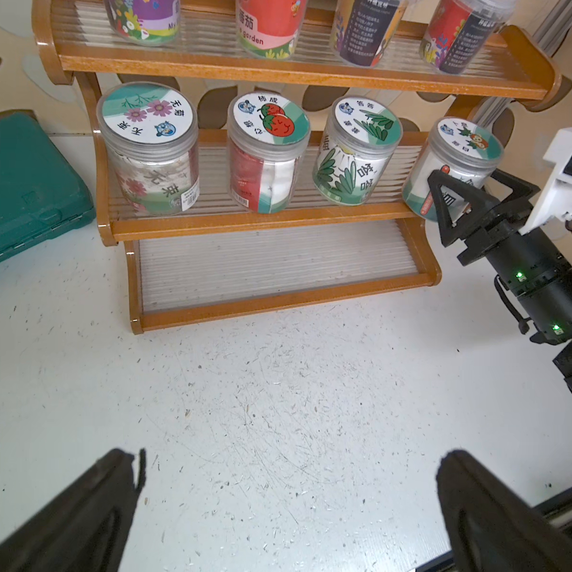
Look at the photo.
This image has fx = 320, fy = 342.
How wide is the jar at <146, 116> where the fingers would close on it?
That'd be about 8.0 centimetres.
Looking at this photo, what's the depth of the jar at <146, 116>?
It's about 28.1 centimetres away.
